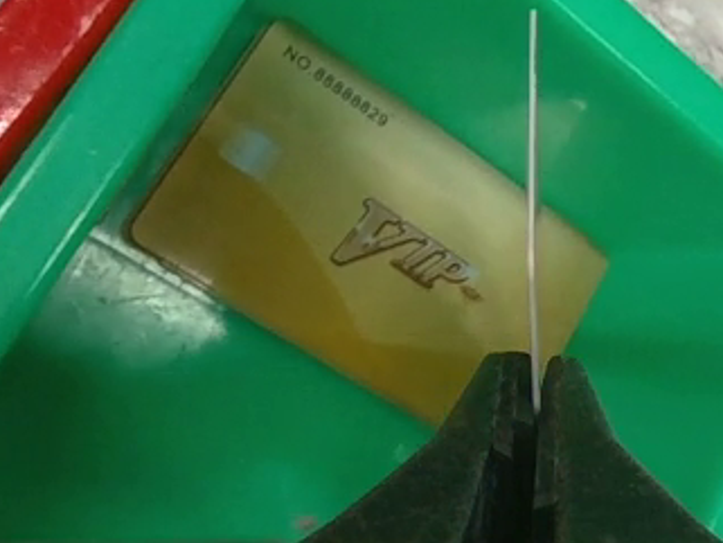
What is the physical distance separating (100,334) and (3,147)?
78mm

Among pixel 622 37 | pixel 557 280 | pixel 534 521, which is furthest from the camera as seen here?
pixel 557 280

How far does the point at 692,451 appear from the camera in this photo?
0.163 metres

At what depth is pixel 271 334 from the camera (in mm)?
205

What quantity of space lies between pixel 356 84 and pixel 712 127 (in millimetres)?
78

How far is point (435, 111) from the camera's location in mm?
205

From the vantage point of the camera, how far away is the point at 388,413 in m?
0.212

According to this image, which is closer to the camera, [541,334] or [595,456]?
[595,456]

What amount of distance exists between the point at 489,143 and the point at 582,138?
29 millimetres

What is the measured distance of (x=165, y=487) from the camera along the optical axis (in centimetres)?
19.9

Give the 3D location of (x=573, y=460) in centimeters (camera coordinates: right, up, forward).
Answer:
(2.1, -1.9, 9.6)

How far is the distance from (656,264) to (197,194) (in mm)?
94

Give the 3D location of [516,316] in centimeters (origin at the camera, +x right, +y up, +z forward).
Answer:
(3.5, -1.0, 21.7)

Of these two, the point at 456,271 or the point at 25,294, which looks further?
the point at 456,271

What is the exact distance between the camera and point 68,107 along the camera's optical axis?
0.402ft

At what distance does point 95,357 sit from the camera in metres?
0.195

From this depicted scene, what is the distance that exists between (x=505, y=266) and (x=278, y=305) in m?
0.051

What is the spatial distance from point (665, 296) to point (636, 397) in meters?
0.024

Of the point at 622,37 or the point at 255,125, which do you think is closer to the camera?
the point at 622,37

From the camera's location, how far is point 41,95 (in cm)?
12.3

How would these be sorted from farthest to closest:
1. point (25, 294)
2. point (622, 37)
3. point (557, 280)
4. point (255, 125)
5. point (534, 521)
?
point (557, 280) > point (255, 125) > point (622, 37) > point (25, 294) > point (534, 521)

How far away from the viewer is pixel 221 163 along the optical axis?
19.7cm

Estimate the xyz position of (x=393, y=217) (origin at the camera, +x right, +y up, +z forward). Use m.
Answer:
(0.007, 0.011, 0.208)
